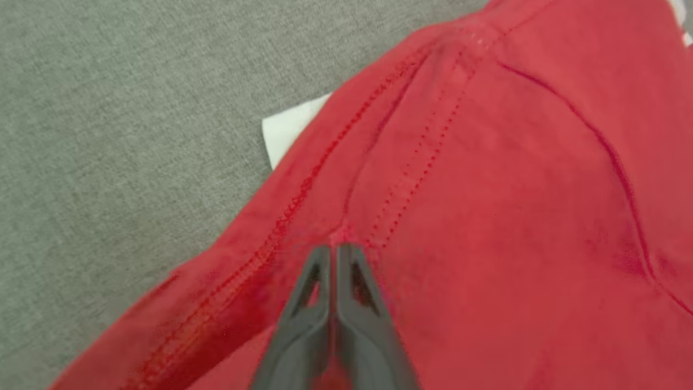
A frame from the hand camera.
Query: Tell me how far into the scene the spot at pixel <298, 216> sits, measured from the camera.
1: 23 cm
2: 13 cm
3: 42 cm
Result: 2
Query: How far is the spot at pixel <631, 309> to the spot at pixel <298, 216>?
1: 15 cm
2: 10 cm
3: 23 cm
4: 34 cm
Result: 1
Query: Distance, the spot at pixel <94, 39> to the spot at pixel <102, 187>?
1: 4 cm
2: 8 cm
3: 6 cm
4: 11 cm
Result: 3
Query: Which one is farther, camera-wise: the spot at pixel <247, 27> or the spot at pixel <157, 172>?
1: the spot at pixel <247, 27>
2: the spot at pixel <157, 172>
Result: 1
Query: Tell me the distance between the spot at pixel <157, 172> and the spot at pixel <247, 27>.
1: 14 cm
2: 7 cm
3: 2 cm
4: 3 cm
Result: 2
